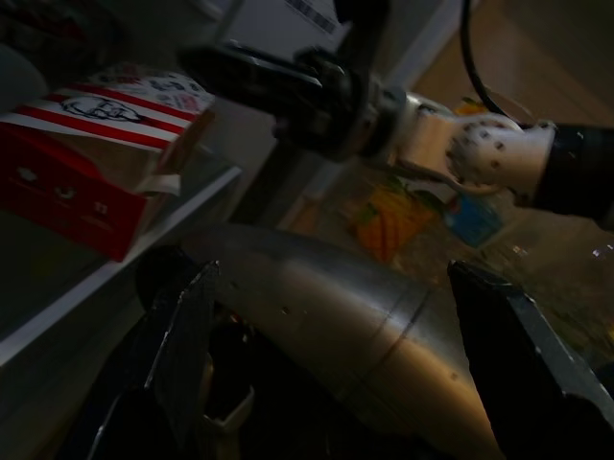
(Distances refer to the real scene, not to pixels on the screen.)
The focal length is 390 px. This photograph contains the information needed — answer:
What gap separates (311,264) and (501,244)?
1.053 feet

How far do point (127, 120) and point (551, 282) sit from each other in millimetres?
537

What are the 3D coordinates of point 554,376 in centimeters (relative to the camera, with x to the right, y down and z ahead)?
(4.0, 2.5, 6.4)

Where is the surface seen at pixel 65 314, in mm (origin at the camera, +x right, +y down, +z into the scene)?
(-195, 71, 304)

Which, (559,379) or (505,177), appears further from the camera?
(505,177)

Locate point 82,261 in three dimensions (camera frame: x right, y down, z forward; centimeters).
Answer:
(-20.3, 3.1, 34.0)

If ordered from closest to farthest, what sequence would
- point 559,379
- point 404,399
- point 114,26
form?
point 559,379, point 404,399, point 114,26

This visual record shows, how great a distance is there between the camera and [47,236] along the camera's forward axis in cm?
34.1

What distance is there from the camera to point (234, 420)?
39.6 cm

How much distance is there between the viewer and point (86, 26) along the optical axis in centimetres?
48.1

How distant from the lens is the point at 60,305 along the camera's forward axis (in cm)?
30.4

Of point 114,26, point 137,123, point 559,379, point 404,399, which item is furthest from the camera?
point 114,26

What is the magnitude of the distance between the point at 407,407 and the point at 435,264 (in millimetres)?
286

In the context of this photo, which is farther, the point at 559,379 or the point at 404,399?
the point at 404,399

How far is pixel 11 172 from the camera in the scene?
291 mm

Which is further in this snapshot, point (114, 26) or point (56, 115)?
point (114, 26)

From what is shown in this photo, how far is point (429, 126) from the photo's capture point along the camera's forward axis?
10.63 inches

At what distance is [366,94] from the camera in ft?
0.787

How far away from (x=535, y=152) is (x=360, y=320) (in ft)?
0.506

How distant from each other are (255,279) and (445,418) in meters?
0.156

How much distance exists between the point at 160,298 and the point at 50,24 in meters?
0.520

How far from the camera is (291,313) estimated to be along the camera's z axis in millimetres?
278

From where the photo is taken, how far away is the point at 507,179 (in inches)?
10.13
